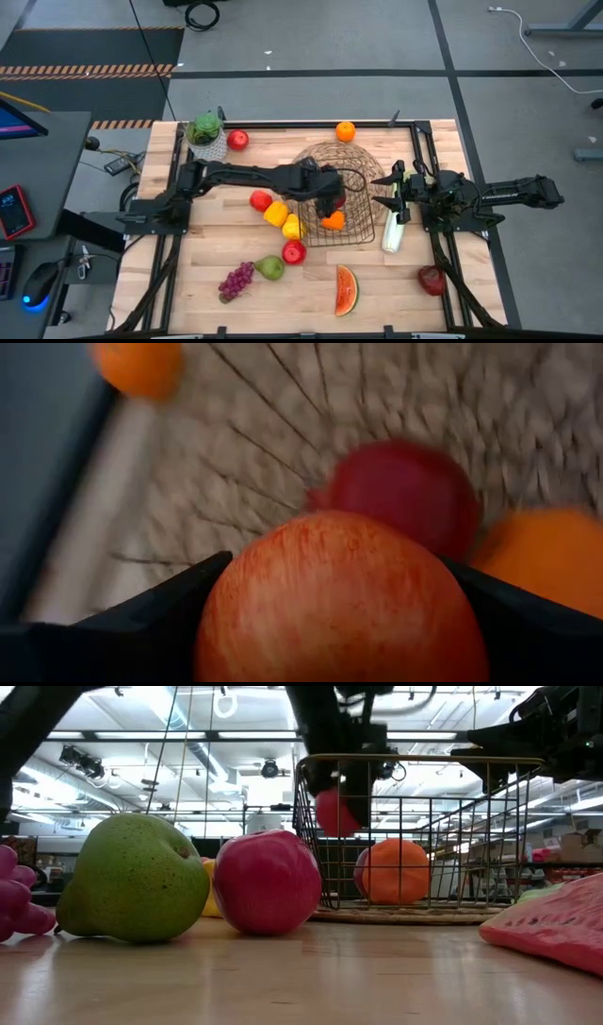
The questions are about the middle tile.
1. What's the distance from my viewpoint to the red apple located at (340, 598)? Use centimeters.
7.1 centimeters
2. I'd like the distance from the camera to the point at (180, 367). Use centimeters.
29.2 centimeters
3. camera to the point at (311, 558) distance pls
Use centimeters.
7.4 centimeters
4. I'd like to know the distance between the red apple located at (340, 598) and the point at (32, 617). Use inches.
15.0 inches
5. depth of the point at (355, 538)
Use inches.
3.0 inches
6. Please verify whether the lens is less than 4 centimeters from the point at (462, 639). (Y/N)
N
